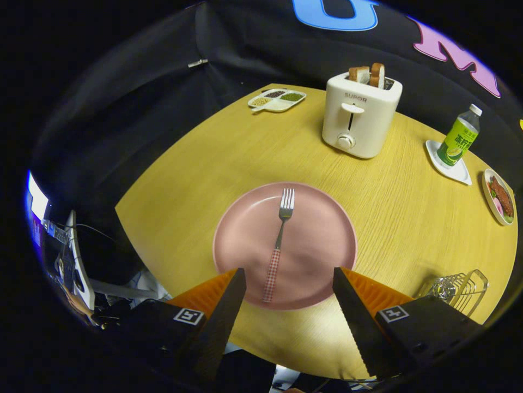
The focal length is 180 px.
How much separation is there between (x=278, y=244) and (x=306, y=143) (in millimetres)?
256

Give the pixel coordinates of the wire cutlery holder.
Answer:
[463, 289]

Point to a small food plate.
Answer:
(500, 196)

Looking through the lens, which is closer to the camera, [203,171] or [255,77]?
[203,171]

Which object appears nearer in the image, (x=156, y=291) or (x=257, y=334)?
(x=257, y=334)

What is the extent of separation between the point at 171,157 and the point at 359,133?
1.459 ft

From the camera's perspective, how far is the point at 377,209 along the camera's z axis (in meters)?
0.25

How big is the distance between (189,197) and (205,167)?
8.5 centimetres

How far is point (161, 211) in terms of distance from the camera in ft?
1.09

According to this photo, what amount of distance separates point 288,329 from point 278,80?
974 mm

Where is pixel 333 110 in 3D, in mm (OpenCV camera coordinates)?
(120, -176, 262)

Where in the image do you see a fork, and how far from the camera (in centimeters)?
(278, 246), 23.9 centimeters

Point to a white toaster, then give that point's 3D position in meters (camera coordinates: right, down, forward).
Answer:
(359,118), at (0.154, -0.152, 0.236)

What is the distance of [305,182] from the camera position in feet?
1.00

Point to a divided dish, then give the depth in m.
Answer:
(276, 99), 0.506 m

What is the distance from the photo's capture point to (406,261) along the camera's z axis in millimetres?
184

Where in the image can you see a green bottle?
[459,136]

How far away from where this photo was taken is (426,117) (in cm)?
35.9

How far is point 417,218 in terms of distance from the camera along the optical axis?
0.709 feet

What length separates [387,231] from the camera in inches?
8.69

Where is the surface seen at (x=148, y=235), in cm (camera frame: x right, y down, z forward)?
(-23.8, 8.5, 30.8)

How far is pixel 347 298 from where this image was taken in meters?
0.09

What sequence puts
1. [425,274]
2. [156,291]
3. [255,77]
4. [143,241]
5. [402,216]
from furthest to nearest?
[156,291]
[255,77]
[143,241]
[402,216]
[425,274]
